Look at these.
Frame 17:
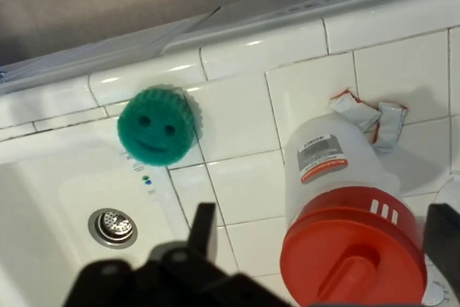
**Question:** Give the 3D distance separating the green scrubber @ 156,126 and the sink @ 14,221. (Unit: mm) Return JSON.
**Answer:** {"estimate_mm": 483}

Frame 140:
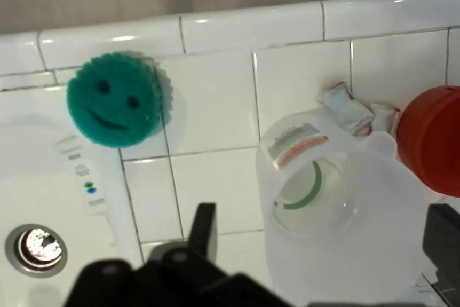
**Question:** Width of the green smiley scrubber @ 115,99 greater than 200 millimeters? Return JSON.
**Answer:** {"estimate": false}

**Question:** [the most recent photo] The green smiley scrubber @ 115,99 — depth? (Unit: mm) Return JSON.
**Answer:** {"estimate_mm": 409}

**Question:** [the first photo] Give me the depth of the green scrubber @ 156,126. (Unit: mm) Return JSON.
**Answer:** {"estimate_mm": 497}

